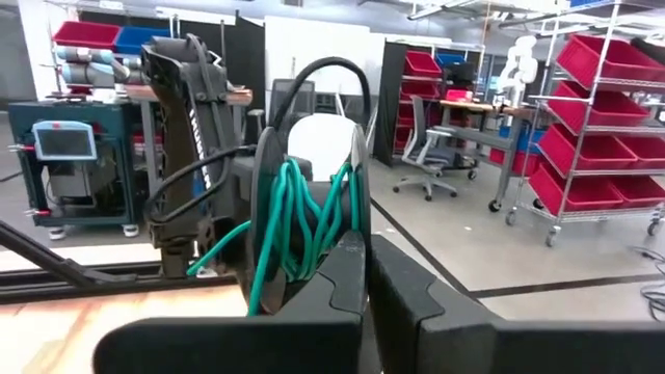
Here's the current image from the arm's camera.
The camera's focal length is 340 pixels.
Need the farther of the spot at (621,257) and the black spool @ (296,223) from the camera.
My answer is the spot at (621,257).
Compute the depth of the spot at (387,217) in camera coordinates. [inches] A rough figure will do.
116 in.
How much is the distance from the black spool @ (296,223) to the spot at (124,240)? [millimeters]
Best guess: 2507 mm.
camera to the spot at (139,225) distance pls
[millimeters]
Roughly 2324 mm.
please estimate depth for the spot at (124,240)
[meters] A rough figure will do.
The depth is 2.20 m.
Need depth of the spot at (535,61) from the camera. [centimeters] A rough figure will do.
That's 282 cm.
